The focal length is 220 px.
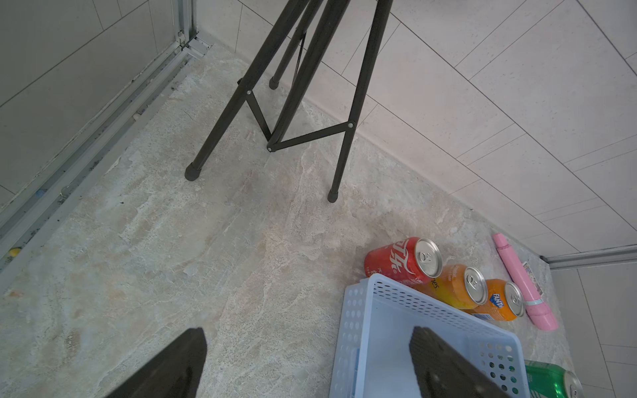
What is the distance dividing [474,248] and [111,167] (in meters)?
0.742

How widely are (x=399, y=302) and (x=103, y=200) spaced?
0.447 metres

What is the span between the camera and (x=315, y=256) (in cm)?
36.6

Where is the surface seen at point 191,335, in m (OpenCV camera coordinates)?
(-0.045, 0.045, 0.086)

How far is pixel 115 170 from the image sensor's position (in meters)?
0.287

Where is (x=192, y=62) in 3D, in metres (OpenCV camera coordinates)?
(-0.206, -0.243, 0.393)

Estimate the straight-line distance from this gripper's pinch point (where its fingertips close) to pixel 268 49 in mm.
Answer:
219

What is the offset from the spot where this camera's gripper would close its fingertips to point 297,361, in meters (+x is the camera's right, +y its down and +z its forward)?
(-0.016, 0.143, 0.207)

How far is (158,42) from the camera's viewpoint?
0.398 meters

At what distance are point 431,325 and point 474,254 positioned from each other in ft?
0.802

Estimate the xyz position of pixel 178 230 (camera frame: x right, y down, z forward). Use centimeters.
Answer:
(-17.3, 2.7, 29.5)

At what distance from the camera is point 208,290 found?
28.6 centimetres

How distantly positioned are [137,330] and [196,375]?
0.746 ft

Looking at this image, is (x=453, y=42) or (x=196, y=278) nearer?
(x=196, y=278)

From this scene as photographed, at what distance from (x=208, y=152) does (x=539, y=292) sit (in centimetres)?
86.0

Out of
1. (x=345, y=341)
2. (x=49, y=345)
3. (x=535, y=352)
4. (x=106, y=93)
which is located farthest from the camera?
(x=535, y=352)

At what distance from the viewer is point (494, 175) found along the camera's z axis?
53.8 centimetres

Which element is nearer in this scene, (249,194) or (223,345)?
(223,345)

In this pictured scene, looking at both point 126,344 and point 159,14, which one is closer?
point 126,344

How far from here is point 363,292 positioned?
0.314 metres

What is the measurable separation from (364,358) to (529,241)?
2.468ft

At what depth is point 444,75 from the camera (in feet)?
1.313

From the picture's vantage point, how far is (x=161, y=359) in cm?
7.2

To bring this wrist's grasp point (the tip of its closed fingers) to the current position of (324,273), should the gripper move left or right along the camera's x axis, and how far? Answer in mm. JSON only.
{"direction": "right", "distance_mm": 25}

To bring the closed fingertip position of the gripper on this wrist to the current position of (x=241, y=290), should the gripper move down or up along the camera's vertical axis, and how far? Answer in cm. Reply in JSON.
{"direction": "down", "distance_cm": 5.3}

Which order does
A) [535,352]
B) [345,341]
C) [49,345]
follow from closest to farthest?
[49,345]
[345,341]
[535,352]

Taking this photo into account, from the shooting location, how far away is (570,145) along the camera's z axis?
0.440 meters
